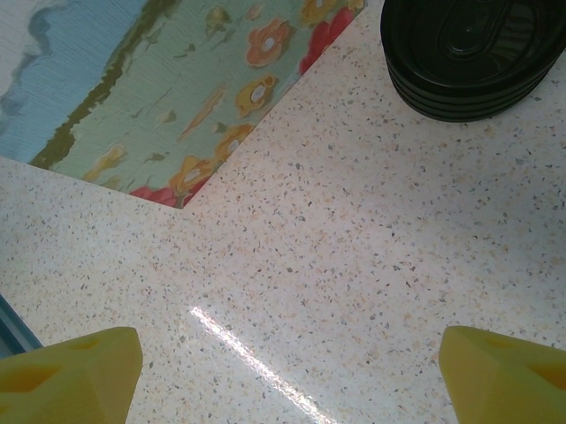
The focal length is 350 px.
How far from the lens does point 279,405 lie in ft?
0.752

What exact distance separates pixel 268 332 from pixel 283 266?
47 mm

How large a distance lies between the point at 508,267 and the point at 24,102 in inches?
10.06

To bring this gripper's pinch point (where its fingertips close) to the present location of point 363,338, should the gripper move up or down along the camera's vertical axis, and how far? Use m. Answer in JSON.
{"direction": "down", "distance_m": 0.043}

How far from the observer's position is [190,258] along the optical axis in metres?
0.271

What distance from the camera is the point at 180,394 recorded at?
0.840 ft

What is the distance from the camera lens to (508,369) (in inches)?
2.63

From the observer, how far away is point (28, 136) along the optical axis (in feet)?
0.513

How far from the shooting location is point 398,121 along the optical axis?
230 mm

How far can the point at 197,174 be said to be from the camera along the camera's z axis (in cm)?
25.9

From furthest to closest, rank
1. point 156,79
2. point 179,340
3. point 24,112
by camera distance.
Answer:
point 179,340 > point 156,79 > point 24,112

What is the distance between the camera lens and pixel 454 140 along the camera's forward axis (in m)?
0.216

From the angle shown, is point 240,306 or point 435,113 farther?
point 240,306

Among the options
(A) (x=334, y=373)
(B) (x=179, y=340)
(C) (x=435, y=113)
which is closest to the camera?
(C) (x=435, y=113)

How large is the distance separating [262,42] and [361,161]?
0.321 feet

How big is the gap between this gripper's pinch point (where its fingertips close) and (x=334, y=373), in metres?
0.146

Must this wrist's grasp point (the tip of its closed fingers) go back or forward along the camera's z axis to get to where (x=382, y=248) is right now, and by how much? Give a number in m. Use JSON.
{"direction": "forward", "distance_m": 0.128}

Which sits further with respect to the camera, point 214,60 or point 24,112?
point 214,60

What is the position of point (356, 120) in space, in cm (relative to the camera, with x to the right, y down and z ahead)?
(5.0, -6.6, 24.0)

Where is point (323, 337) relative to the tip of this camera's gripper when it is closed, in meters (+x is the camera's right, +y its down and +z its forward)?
(0.024, 0.045, 0.133)

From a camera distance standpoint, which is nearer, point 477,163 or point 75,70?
point 75,70

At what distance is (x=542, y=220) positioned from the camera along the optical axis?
0.193 m

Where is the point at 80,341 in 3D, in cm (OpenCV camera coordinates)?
(-4.8, 3.0, 8.1)

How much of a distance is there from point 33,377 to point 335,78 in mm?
241

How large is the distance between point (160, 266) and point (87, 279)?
3.21 inches

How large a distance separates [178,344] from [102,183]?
0.441ft

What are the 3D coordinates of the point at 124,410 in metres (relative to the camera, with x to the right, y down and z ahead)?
(-0.040, 0.049, 0.086)
